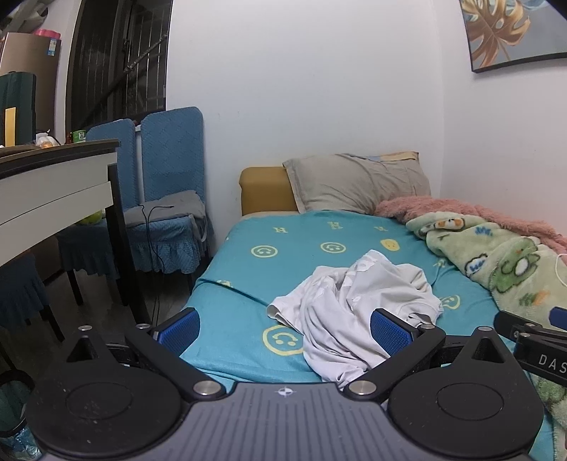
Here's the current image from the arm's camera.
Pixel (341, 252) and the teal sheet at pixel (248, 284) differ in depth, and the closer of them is the teal sheet at pixel (248, 284).
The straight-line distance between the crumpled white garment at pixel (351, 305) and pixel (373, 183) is 802 mm.
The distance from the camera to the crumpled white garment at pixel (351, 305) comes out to 430 mm.
